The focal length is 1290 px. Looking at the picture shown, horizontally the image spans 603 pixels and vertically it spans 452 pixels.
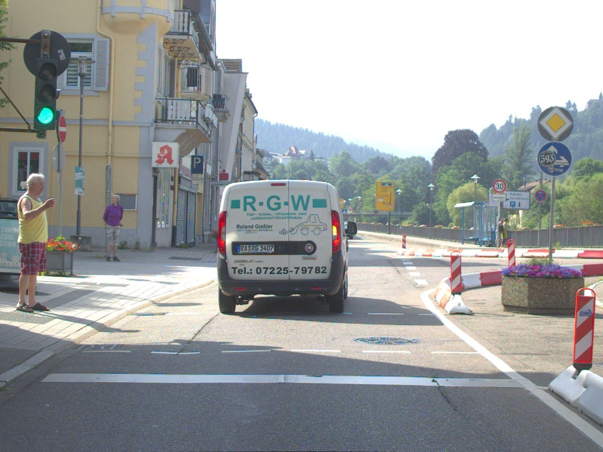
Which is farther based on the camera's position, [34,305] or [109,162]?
[109,162]

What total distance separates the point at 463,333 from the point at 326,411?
6.32m

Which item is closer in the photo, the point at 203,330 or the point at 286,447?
the point at 286,447

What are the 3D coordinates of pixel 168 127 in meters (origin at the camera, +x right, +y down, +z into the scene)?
(-4.32, -3.17, 41.86)

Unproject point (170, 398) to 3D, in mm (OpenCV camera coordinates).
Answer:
(-1001, 1314, 9864)

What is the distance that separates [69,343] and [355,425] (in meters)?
5.60

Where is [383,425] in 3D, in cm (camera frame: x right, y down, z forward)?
(55, 135, 881)

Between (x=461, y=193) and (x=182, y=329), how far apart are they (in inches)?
202

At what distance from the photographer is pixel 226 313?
17884mm

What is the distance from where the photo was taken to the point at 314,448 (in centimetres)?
804

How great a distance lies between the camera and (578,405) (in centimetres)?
984

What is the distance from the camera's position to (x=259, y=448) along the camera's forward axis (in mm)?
7906

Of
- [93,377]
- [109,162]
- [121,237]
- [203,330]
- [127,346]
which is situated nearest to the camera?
[93,377]

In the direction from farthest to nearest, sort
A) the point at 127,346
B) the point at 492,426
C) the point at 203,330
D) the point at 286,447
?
the point at 203,330, the point at 127,346, the point at 492,426, the point at 286,447

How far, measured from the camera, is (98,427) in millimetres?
8652

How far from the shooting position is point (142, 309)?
18.5 meters

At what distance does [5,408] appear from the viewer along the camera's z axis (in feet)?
31.0

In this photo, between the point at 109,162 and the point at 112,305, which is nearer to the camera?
the point at 112,305

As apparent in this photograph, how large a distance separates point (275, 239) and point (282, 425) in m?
8.62

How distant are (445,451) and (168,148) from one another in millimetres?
33661

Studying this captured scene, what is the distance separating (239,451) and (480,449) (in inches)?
59.4

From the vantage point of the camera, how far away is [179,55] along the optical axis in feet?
147

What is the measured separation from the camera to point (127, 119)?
41.5m
